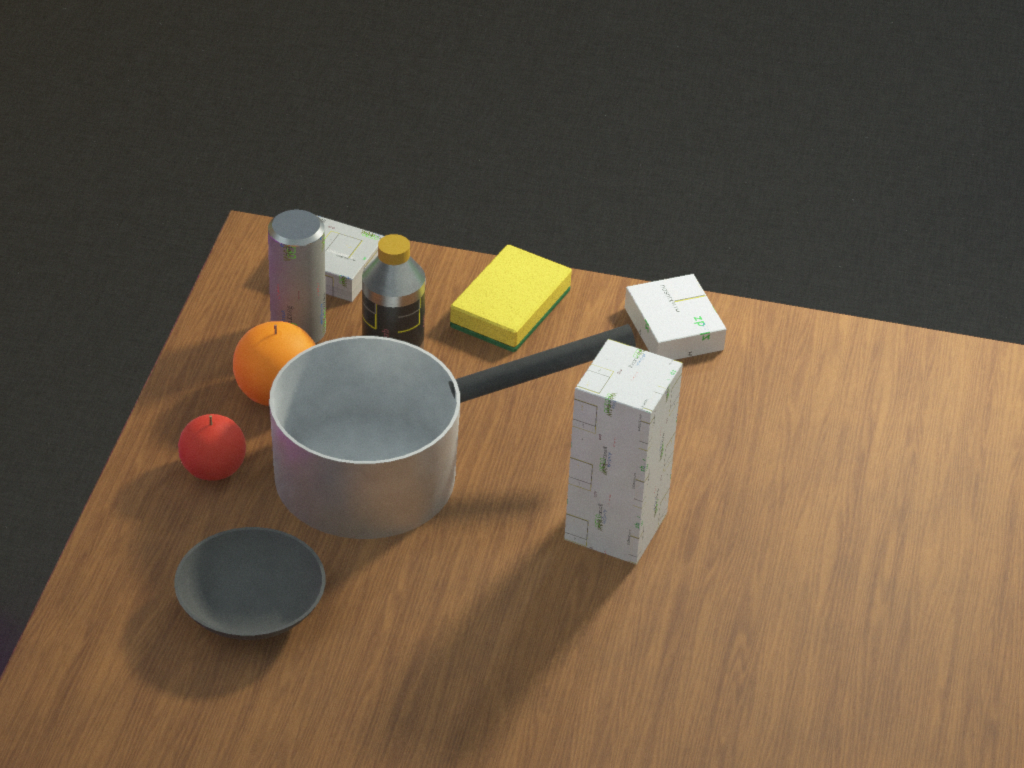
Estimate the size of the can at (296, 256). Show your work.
Actual size: about 11.2 cm
Edge pixels: (296, 210), (297, 325)
Apparent size = sqrt((297 - 296)^2 + (325 - 210)^2) = 115 px
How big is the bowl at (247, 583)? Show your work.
Actual size: about 12.9 cm
Edge pixels: (174, 583), (324, 583)
Apparent size = 324 - 174 = 150 px
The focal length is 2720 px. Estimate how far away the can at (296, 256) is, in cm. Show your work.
Depth = focal length * actual size / apparent size = 2720 * 11.2 / 115 = 264.9 cm
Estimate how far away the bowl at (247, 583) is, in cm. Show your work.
Depth = focal length * actual size / apparent size = 2720 * 12.9 / 150 = 233.9 cm
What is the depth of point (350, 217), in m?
3.848
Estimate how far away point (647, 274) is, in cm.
377.7
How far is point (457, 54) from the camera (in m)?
4.156
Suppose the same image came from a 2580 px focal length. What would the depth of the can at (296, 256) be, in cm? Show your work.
Depth = focal length * actual size / apparent size = 2580 * 11.2 / 115 = 251.3 cm
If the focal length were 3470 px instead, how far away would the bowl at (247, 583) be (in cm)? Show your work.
Depth = focal length * actual size / apparent size = 3470 * 12.9 / 150 = 298.4 cm
